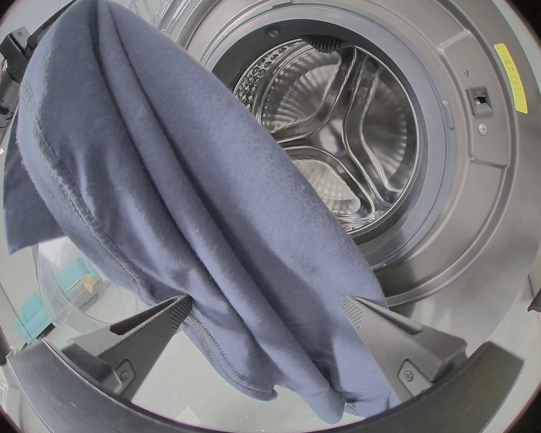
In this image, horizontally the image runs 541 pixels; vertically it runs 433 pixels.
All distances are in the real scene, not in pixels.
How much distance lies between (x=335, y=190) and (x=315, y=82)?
292 millimetres

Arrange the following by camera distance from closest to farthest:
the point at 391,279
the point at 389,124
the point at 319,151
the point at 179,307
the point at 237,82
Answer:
the point at 179,307 < the point at 391,279 < the point at 237,82 < the point at 389,124 < the point at 319,151

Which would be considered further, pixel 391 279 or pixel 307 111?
pixel 307 111

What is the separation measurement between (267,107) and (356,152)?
0.289 m

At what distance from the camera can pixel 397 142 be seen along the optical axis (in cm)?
29.8

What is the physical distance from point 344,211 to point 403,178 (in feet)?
0.607

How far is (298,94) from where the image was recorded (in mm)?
360

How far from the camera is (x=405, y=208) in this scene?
0.153 meters

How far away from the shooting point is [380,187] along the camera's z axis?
14.42 inches

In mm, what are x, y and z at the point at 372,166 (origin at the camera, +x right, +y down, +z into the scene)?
(249, -120, 351)

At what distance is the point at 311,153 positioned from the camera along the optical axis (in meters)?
0.421

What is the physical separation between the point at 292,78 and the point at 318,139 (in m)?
0.179

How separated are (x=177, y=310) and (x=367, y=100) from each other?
18.36 inches

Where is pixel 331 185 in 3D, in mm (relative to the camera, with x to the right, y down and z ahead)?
(174, -88, 439)

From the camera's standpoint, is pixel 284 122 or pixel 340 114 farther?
pixel 284 122

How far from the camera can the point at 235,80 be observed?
0.614 ft

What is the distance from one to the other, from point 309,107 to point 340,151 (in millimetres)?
137

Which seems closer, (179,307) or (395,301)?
(179,307)

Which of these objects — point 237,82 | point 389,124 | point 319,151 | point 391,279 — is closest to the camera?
point 391,279

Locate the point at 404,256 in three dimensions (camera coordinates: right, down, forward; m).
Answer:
(0.136, 0.040, 0.134)

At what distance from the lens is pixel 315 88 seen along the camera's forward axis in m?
0.328

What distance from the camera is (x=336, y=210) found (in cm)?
46.3

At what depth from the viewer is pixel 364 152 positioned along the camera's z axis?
340 mm
